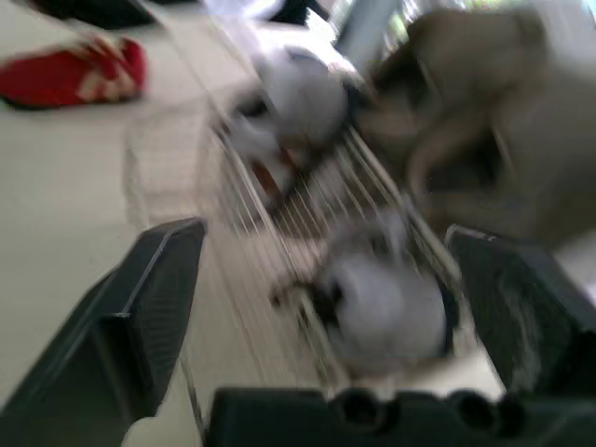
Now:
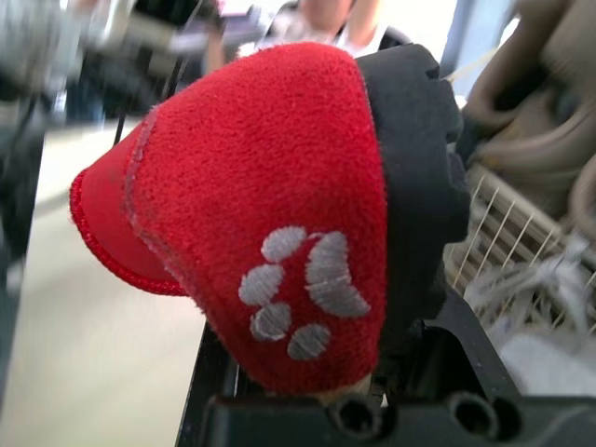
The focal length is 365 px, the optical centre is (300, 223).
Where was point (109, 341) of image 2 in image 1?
out of view
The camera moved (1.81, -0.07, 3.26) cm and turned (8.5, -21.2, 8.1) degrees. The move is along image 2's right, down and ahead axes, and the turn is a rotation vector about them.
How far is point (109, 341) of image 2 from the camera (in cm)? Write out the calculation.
Match in image 1: out of view, so can't triangulate
Estimated depth ≈ 31.2 cm
